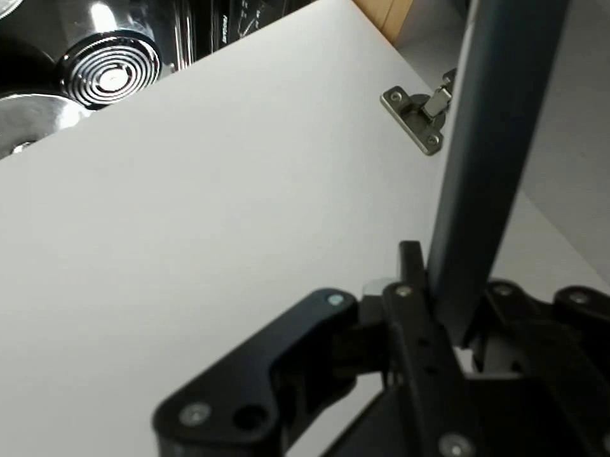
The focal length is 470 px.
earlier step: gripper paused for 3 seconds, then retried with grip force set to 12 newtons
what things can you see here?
a black gripper, a grey bar, a white panel, a metal hinge and a shiny black surface with round shapes on it.

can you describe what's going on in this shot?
a black gripper reaches in from the bottom of the frame, with a long grey bar standing up between its jaws. behind it is a big plain white panel with a metal fitting near its edge. a shiny black surface with round shapes on it shows in the top left corner.

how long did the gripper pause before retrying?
3 seconds

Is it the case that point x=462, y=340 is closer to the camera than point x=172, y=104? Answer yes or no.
Yes.

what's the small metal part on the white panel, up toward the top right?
a cabinet hinge

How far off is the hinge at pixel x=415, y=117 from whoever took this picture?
Around 0.358 metres.

